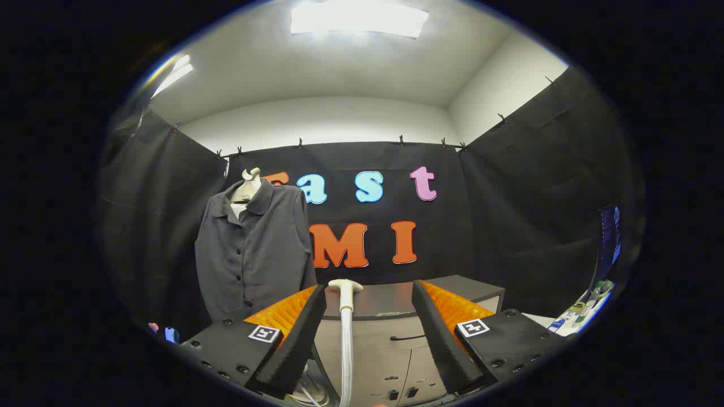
Operator: what depth is the counter seen at <464, 289> at
Robot: 504 mm or so.
Operator: Relative to the camera, is the point at <306, 240> nearer than the steamer seen at <345, 299>? Return a boolean.
Robot: false
Operator: Need depth of the shirt seen at <254, 249> from the camera.
Robot: Its depth is about 507 mm.
Operator: How much farther into the scene does the point at <391, 191> lie than the point at <288, 205>?
Robot: Estimated 785 mm.
Operator: The point at <452, 103> vs the point at <387, 226>, which is nearer the lens?
Robot: I'd say the point at <387, 226>.
Operator: Say the depth of the point at <399, 115>.
Robot: I'd say 2401 mm.
Operator: How far does the point at <304, 241> lie from the point of view of this shot?
Robot: Estimated at 538 mm.
